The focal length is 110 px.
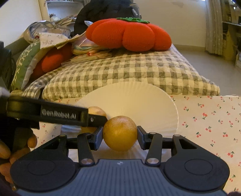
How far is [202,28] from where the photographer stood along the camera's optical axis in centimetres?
127.7

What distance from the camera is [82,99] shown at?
0.250 meters

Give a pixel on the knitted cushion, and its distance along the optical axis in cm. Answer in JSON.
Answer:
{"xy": [129, 34], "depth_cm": 31.4}

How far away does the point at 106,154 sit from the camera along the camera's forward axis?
0.159 meters

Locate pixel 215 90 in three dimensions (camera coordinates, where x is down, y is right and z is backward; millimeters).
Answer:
(-34, 265, -224)

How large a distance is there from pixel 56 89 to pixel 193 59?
1.761m

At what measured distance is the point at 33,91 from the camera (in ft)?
1.125

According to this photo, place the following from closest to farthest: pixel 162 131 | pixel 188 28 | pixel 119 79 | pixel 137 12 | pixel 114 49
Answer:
pixel 162 131 < pixel 119 79 < pixel 114 49 < pixel 137 12 < pixel 188 28

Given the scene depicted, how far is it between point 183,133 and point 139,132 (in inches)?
4.59

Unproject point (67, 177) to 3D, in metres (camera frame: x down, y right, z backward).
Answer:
(0.036, -0.025, -0.041)

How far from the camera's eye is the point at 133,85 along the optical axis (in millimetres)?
249

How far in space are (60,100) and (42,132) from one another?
0.135 metres

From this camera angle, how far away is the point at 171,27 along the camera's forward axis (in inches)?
60.67

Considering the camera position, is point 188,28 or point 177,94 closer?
point 177,94

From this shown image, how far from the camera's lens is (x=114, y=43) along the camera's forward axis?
34.0 centimetres

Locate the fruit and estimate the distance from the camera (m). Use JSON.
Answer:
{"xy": [120, 133], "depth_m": 0.121}

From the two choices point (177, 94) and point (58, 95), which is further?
point (58, 95)

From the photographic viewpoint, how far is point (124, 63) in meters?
0.309

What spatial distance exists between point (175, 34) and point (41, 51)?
209.7 cm
